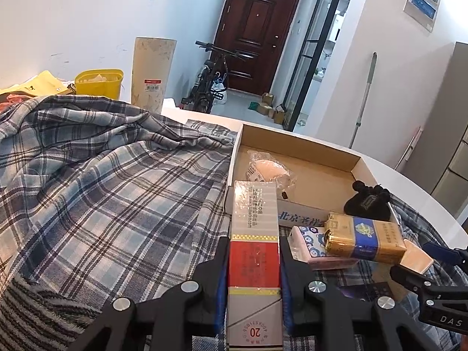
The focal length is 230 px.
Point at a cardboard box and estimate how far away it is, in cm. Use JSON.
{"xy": [254, 310], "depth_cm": 8.5}
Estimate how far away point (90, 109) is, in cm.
25.9
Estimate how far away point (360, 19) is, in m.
1.109
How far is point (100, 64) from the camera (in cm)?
71.7
